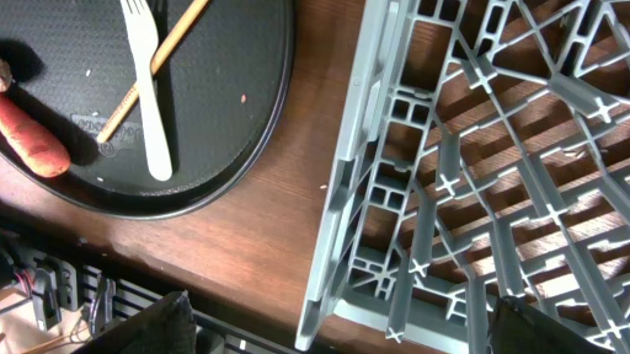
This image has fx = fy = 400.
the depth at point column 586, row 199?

around 266 mm

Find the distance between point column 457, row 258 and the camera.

around 300 mm

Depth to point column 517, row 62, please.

around 243 mm

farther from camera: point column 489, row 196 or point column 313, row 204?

point column 313, row 204

